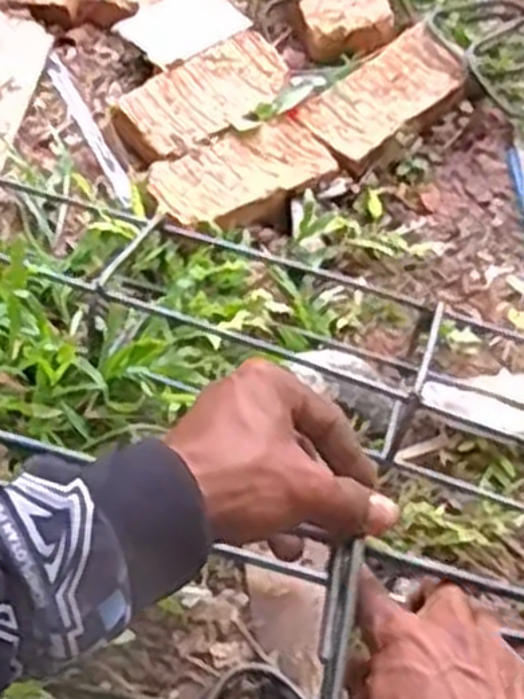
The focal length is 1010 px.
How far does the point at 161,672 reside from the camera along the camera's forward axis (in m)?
0.708

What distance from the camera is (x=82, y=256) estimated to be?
857mm

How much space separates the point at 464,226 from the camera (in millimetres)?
915

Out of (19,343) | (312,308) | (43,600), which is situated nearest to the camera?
(43,600)

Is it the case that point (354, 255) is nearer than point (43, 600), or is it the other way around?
point (43, 600)

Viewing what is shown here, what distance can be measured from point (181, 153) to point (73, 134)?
118mm

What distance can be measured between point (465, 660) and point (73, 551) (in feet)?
0.578

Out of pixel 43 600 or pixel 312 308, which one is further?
pixel 312 308

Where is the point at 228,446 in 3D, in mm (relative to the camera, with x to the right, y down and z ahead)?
(-14, 40, 409)

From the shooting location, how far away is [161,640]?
0.722m

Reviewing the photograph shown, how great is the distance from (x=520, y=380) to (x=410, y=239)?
15.9 centimetres

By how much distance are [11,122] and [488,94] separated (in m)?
0.446

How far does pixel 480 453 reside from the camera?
801mm

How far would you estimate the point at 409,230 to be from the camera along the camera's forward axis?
90.6 cm

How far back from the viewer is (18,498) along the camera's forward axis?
0.355 metres

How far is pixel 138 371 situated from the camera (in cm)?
74.8

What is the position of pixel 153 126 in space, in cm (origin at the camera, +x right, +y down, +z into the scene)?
(-10.0, -20.2, 92.7)

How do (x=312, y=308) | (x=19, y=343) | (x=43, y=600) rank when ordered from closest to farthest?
(x=43, y=600), (x=19, y=343), (x=312, y=308)

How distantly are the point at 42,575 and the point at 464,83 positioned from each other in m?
0.745

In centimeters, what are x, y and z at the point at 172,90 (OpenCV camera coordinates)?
(-8.5, -23.9, 94.8)

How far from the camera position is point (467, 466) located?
791 millimetres

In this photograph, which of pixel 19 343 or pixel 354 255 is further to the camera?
pixel 354 255

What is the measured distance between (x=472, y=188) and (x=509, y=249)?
6.9 cm
